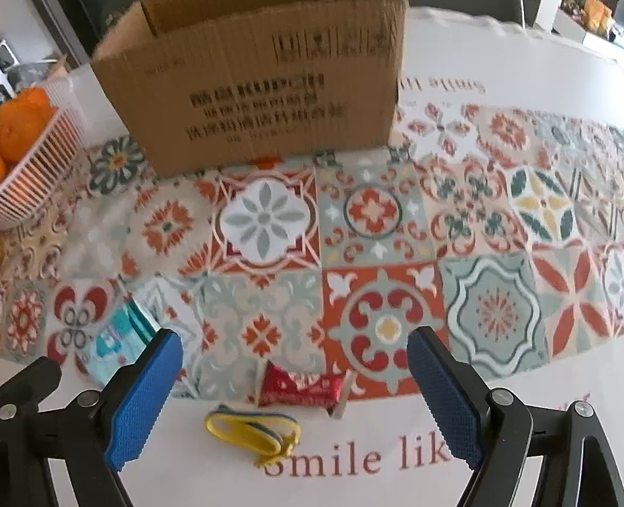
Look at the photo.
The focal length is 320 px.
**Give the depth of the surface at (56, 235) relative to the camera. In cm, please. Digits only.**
28.3

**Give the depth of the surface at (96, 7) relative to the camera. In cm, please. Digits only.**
94.0

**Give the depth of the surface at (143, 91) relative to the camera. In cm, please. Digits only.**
19.6

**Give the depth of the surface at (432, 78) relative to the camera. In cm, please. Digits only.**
34.2

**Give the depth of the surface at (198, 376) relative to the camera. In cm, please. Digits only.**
21.7

